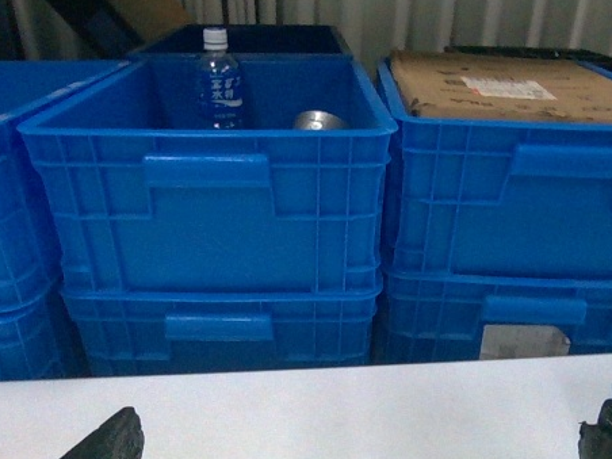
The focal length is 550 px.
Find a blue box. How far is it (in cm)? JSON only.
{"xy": [169, 203], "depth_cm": 47.6}
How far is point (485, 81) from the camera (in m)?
0.688
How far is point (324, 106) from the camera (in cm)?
82.6
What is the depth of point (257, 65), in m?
0.804
